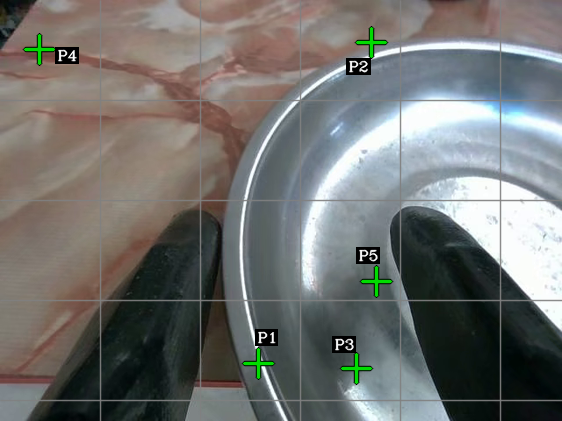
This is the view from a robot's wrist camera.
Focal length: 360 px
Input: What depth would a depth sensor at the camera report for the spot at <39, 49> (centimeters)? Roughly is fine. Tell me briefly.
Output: 19 cm from the camera.
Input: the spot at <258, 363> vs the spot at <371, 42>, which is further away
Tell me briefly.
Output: Farther: the spot at <371, 42>
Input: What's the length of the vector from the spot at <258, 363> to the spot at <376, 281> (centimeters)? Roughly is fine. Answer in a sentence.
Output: It comes to 6 cm.
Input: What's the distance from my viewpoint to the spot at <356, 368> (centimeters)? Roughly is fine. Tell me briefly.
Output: Close to 11 cm.
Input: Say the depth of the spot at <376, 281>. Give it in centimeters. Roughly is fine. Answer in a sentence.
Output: It's 12 cm away.
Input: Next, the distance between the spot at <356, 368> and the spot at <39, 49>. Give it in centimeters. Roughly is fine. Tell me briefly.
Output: Around 22 cm.
